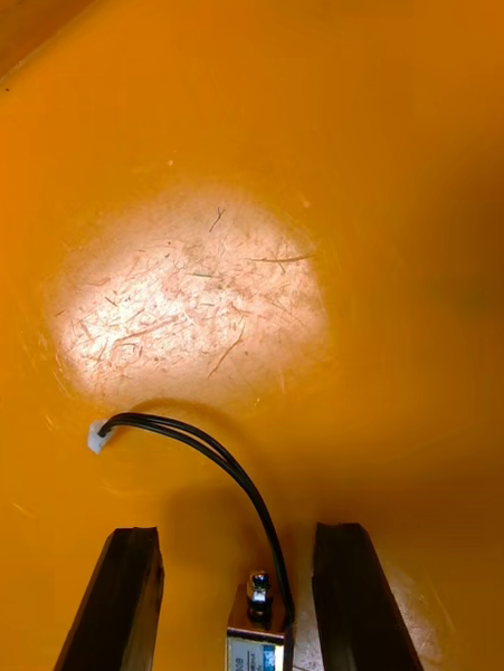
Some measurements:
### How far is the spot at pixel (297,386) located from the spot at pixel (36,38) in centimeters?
Straight line: 10.7 centimetres.

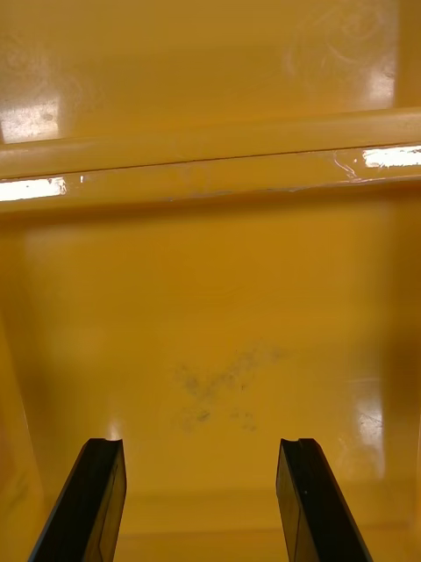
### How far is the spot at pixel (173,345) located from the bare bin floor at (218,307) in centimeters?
Straight line: 4.3 centimetres.

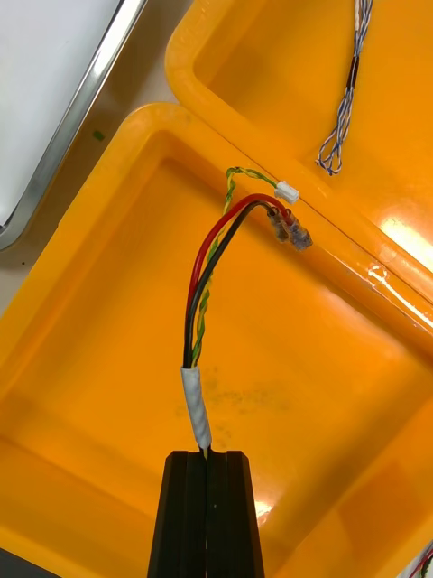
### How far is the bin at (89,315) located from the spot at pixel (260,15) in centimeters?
Straight line: 24.6 centimetres.

